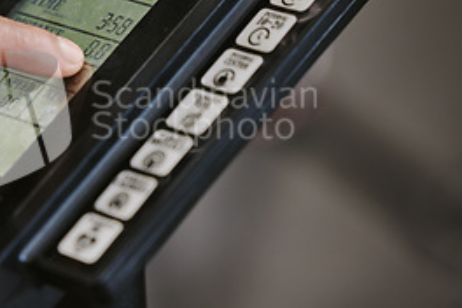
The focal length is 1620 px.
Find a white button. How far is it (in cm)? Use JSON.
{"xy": [90, 238], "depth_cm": 55.3}
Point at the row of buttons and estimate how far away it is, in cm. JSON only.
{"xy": [191, 119], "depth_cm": 57.3}
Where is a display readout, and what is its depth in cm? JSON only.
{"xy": [77, 16], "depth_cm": 62.9}
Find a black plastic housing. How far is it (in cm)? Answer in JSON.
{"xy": [161, 55], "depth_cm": 58.9}
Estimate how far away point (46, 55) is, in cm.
59.6
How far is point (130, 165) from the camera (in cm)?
57.1
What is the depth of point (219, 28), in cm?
59.5
